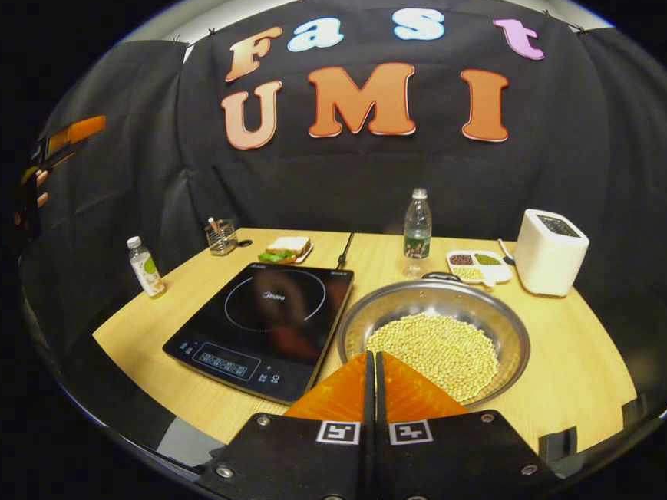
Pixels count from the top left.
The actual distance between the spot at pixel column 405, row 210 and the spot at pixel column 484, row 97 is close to five hundred twenty millimetres.
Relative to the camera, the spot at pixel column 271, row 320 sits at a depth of three hundred thirty-nine millimetres.
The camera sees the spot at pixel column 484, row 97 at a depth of five hundred nineteen millimetres.
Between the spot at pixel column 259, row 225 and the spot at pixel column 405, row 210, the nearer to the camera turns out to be the spot at pixel column 405, row 210.
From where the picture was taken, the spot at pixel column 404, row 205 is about seven hundred sixty-five millimetres away.
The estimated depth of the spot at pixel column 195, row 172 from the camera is nine hundred six millimetres.
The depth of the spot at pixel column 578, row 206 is five hundred twenty-four millimetres.
